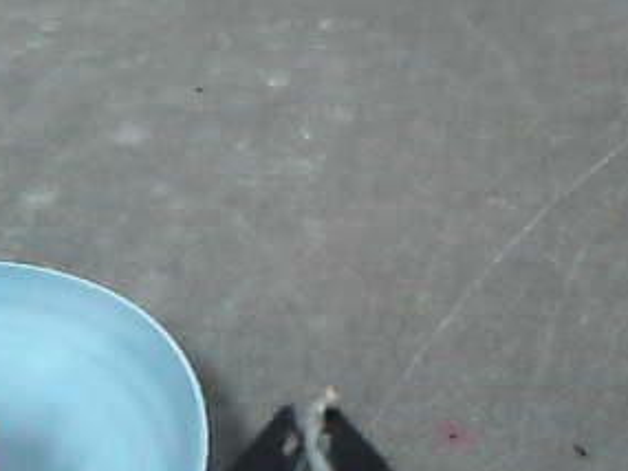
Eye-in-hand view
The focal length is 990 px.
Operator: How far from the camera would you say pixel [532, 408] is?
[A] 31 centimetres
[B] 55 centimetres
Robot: A
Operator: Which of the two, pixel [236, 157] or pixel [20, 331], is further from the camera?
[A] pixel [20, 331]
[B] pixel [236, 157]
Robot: B
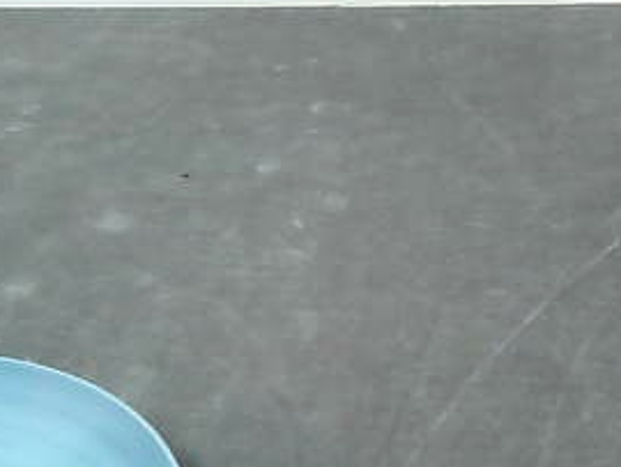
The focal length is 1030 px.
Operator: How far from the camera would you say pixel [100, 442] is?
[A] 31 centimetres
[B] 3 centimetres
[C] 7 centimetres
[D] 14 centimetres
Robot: A
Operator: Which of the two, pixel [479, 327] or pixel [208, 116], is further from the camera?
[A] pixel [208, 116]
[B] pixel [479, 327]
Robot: A
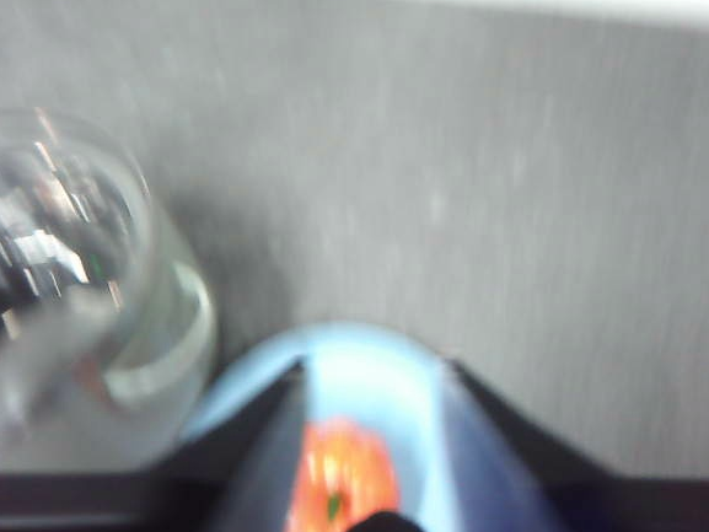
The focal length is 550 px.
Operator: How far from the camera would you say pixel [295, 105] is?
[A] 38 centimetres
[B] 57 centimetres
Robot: B
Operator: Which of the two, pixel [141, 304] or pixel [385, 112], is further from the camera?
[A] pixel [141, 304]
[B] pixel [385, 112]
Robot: B
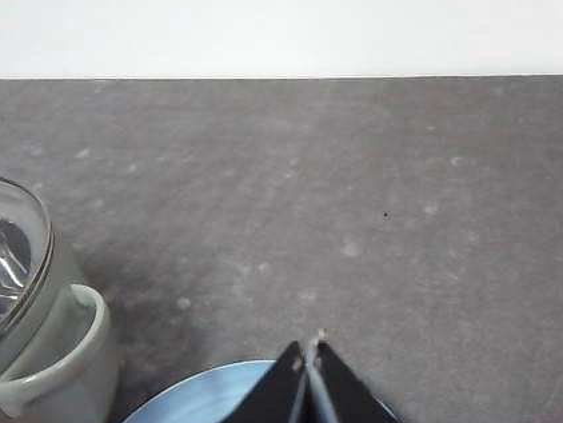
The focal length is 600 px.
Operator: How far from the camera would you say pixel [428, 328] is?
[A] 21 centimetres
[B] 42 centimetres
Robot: B
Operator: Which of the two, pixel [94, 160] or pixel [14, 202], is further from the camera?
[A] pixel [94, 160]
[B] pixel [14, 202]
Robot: A
